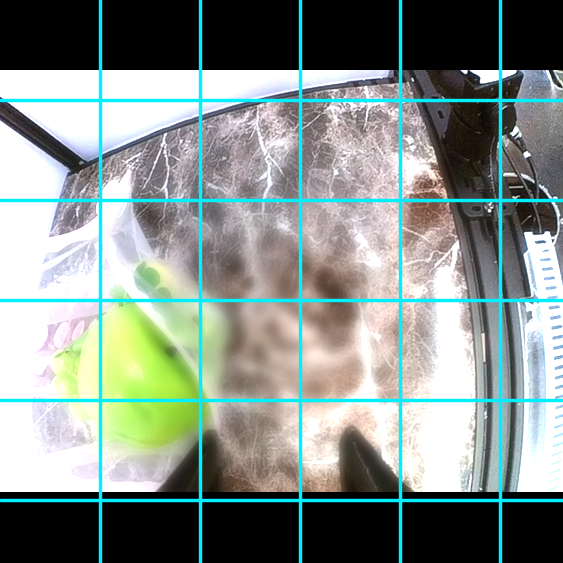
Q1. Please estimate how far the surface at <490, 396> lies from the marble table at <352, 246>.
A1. 22.0 centimeters.

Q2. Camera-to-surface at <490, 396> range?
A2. 23.5 centimeters.

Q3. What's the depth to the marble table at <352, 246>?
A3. 31.9 centimeters.

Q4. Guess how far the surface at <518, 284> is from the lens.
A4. 24.9 centimeters.

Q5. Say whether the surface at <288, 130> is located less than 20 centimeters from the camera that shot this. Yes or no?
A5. No.

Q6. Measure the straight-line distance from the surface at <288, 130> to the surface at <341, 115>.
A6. 7.9 centimeters.

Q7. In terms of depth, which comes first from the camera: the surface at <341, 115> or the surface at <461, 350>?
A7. The surface at <461, 350>.

